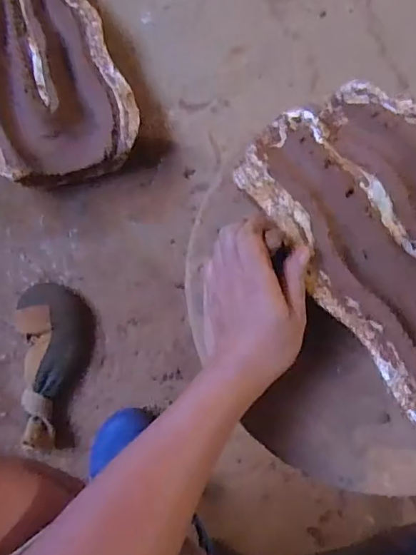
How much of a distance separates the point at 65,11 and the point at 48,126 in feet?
0.624

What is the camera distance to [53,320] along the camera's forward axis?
0.690m

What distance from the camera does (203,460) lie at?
36.2cm

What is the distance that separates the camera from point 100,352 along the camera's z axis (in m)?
0.720

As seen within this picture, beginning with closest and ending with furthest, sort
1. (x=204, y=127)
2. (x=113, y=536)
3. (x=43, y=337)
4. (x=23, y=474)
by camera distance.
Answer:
(x=113, y=536), (x=23, y=474), (x=43, y=337), (x=204, y=127)

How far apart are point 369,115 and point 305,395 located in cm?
27.1

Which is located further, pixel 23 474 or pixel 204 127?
pixel 204 127

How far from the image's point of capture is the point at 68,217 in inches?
28.67

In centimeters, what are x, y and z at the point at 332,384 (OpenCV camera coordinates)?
(12.0, 10.3, 45.8)

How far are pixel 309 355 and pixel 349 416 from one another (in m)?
0.070

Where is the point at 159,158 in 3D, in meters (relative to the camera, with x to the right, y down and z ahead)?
(-0.077, -0.190, 0.757)

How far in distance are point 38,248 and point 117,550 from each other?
1.717ft

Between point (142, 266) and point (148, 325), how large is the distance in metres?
0.093

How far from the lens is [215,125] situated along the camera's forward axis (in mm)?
775

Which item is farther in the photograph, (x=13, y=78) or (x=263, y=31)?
(x=263, y=31)

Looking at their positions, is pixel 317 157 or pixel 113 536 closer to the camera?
pixel 113 536

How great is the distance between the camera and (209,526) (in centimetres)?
68.1

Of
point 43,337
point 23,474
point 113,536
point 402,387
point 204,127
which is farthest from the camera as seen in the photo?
point 204,127

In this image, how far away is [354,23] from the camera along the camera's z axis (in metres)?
0.820

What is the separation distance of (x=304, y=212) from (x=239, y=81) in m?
0.449

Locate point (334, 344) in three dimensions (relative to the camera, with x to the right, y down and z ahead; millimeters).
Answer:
(122, 65, 458)

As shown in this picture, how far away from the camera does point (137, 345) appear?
731mm

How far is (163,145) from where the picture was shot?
762 mm
